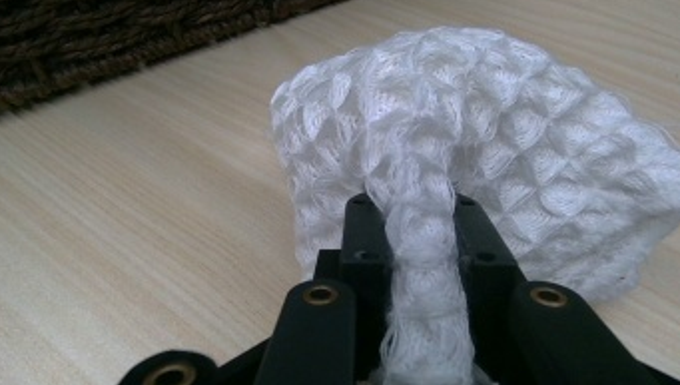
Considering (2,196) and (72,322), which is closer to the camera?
(72,322)

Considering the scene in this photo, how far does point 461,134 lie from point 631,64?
167mm

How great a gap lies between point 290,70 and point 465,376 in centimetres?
16.1

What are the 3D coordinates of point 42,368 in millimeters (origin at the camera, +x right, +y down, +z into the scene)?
(-88, 52, 133)

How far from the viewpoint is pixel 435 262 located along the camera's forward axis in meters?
0.078

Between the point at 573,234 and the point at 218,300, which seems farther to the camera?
the point at 218,300

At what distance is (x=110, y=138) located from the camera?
7.04 inches

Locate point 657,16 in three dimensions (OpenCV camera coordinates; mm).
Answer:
(172, -95, 222)

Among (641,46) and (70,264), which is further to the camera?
(641,46)

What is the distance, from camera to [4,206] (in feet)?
0.533

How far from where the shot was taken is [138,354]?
13.5 cm

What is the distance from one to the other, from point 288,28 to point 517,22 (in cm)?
11.7

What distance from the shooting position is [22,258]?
0.152 meters

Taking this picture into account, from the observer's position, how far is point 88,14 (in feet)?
0.578

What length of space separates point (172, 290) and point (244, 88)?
9.2 centimetres

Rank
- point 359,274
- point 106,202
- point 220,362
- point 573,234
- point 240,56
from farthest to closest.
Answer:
1. point 240,56
2. point 106,202
3. point 220,362
4. point 573,234
5. point 359,274

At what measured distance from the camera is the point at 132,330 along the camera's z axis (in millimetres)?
139

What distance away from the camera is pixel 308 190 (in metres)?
0.116

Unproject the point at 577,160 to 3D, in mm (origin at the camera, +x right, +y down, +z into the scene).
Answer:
(55, -7, 96)

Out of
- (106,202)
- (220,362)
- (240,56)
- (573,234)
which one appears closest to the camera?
(573,234)

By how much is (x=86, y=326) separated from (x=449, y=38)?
0.450 feet

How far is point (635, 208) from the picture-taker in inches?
3.69

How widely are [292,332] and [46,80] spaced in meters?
0.178
